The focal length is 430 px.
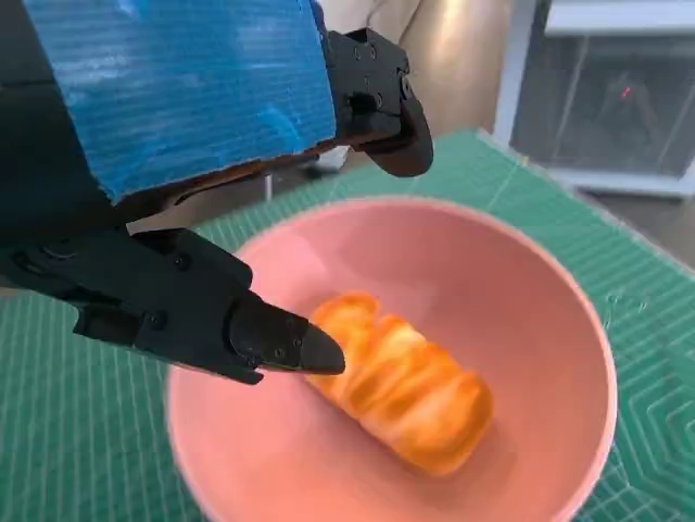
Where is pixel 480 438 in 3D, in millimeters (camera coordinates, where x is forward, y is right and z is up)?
(213, 68, -88)

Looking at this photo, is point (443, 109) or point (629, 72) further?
point (443, 109)

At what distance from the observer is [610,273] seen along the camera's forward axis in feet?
1.074

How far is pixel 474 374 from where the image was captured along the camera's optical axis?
21.8 cm

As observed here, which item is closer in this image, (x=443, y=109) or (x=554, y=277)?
(x=554, y=277)

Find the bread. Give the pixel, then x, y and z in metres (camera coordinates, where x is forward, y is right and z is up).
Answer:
(407,386), at (0.214, 0.031, -0.062)

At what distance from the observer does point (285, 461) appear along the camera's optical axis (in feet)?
0.673

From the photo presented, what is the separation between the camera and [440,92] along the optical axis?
1761 mm

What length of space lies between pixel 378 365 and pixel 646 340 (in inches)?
7.72

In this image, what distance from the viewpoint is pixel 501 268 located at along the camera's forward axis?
0.242 m

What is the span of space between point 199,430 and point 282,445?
4.9 cm

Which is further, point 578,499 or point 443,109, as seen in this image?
point 443,109

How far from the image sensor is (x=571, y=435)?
0.586 ft

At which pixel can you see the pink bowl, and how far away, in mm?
(543, 317), 222 mm

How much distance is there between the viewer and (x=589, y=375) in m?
0.187

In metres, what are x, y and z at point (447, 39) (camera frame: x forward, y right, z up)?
(2.079, 0.501, 1.100)

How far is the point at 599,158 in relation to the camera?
1204 millimetres

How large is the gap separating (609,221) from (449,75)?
169.4 centimetres

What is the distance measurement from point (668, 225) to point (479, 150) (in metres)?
1.057
